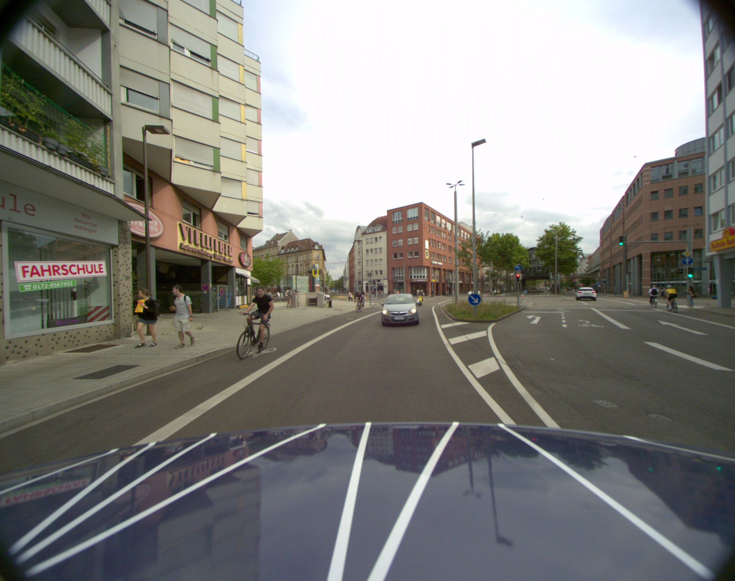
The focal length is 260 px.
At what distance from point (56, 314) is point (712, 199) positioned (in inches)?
1396

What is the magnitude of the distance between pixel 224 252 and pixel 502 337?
61.8 feet

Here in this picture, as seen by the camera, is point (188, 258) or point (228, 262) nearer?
point (188, 258)

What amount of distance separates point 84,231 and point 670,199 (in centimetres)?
6141

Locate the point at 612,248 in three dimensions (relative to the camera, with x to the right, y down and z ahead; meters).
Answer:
(62.09, -11.41, 65.75)

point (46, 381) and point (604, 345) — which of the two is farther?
point (604, 345)

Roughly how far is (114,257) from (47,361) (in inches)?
132

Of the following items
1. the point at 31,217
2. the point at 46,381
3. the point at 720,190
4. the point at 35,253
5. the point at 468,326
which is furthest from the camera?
the point at 720,190

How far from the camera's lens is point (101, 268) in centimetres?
767

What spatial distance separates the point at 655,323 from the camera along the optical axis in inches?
490

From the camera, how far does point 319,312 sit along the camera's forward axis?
68.2 ft

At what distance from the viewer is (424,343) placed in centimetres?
822

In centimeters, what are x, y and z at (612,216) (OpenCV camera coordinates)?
(6202, -1942, 6558)

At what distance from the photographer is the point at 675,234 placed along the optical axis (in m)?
37.5

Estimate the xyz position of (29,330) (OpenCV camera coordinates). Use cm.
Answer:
(-838, 92, 638)

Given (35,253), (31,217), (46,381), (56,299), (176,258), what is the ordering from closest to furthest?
(46,381) → (31,217) → (35,253) → (56,299) → (176,258)

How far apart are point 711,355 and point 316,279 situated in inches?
1303

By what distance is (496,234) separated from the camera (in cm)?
6494

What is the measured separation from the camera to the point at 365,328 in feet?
39.4

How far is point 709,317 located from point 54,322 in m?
29.7

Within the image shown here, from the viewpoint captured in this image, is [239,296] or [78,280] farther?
[239,296]

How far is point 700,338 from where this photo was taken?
8.67 m

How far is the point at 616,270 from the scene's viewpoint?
63.4m
